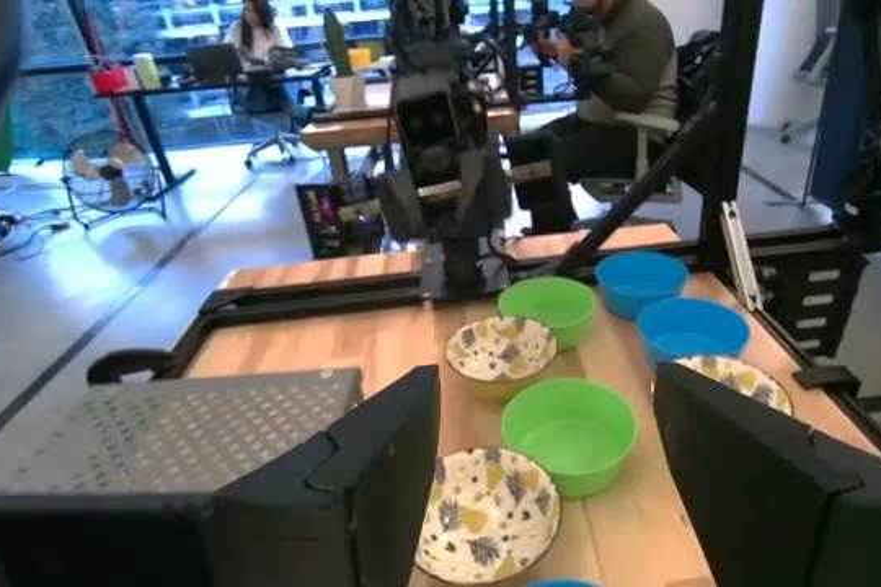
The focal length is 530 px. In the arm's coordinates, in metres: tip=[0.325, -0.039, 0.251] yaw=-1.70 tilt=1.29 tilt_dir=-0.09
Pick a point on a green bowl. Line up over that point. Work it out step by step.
Green bowl: pixel (568, 421)
Where the gripper would land: below the picture
Error right in the picture ≈ 0.009 m
Error up in the picture ≈ 0.278 m
Picture right, in the arm's axes = (cos(yaw), sin(yaw)) = (cos(-1.70), sin(-1.70)) = (-0.129, -0.992)
Picture up, in the arm's axes = (-sin(yaw), cos(yaw)) = (0.992, -0.129)
Move = error right × picture right + error up × picture up = 0.009 × (-0.129, -0.992) + 0.278 × (0.992, -0.129) = (0.275, -0.045) m
Goal = tip + move = (0.325, -0.039) + (0.275, -0.045) = (0.600, -0.084) m
Length of the move = √(0.275² + (-0.045)²) = 0.279 m
Lined up to begin with (within 0.02 m)? 0.279 ≥ 0.02, so no
